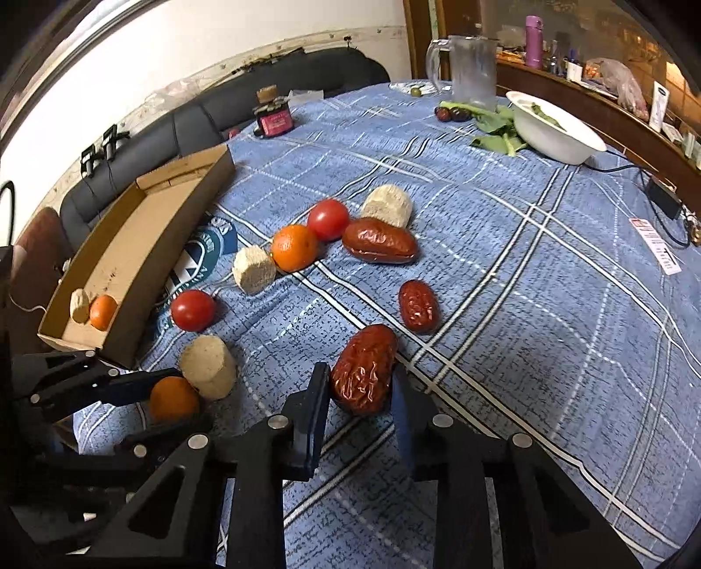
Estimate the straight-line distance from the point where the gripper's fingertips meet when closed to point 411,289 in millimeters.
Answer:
54

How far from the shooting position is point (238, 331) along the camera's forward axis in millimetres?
161

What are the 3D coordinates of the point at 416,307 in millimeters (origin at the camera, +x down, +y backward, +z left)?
(3, -139, -31)

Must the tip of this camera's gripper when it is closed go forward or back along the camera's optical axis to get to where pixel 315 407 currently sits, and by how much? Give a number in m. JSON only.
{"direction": "back", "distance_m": 0.041}

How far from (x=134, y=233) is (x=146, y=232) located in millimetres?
37

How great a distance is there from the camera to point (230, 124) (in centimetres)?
88.7

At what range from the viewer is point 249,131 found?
0.40 m

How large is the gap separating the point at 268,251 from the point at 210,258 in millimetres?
62

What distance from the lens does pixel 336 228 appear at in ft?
0.61

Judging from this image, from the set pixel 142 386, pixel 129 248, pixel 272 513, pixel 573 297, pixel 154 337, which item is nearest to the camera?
pixel 272 513

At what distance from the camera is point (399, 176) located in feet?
0.78

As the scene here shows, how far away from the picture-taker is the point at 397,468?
10.8 cm

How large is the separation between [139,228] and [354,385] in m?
0.36

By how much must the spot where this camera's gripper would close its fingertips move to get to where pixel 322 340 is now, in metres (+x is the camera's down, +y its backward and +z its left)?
(-0.014, -0.024, 0.021)

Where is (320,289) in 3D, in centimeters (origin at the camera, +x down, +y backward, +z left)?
(-0.8, -17.2, 2.3)

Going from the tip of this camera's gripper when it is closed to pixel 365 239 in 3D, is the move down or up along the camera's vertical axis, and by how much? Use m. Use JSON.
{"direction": "up", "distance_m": 0.075}

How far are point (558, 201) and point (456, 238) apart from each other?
0.14 metres

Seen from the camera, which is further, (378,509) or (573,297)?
(573,297)

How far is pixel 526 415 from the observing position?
11.0 centimetres

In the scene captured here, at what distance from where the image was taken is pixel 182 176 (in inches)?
12.45

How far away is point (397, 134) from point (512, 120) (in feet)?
0.63

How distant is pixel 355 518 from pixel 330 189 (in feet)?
0.84

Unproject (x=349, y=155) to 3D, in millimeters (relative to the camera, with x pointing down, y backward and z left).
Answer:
(-167, -276, 9)

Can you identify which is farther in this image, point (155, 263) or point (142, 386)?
point (155, 263)

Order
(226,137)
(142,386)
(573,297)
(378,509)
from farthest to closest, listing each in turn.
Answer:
(226,137) → (573,297) → (142,386) → (378,509)

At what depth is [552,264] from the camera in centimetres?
16.0

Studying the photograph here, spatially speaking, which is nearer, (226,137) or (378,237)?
(378,237)
